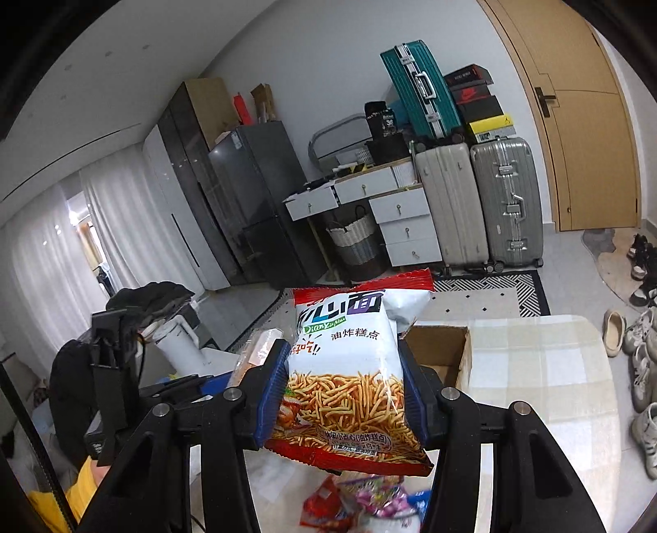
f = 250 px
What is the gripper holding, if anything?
The gripper is holding a red and white bag of crunchy noodle snacks.
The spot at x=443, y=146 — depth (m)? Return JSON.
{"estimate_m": 1.28}
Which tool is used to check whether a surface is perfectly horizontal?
A spirit level
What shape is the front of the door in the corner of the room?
A tall rectangle
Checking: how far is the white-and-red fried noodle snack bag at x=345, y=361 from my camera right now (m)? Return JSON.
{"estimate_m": 0.10}
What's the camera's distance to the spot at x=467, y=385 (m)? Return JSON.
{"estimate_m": 0.39}
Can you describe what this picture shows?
A robot-style gripper holds up a snack bag over a cloth-covered table in a room with suitcases, a white desk, a dark fridge, shoes on the floor and a door.
